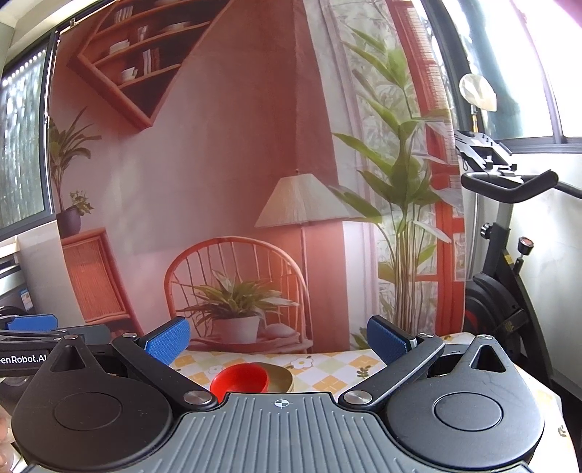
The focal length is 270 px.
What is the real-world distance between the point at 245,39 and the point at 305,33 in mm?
166

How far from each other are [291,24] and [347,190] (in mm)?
510

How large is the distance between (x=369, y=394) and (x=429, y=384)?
0.017 m

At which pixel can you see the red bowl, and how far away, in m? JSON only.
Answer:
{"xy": [240, 378], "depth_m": 0.521}

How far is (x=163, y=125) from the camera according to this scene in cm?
61.5

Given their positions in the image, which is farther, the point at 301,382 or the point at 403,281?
the point at 403,281

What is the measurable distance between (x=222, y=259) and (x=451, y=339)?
2.141ft

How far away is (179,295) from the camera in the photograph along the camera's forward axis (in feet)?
2.461

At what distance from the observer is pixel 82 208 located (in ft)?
2.138

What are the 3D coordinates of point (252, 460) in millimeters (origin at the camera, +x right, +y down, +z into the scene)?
(-5, 37, 38)

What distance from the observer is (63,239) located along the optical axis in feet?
2.191

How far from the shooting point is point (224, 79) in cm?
59.1

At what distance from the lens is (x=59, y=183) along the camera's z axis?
626mm

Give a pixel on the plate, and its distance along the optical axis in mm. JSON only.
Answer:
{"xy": [280, 377], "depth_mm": 531}

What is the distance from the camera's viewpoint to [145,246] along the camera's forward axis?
2.284 ft

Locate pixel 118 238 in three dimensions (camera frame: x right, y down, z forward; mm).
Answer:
(-462, -46, 686)

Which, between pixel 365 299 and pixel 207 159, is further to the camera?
pixel 365 299

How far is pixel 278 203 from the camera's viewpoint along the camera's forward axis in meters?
0.676

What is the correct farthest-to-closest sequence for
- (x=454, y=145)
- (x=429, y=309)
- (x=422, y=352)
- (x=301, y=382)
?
(x=429, y=309) → (x=454, y=145) → (x=301, y=382) → (x=422, y=352)
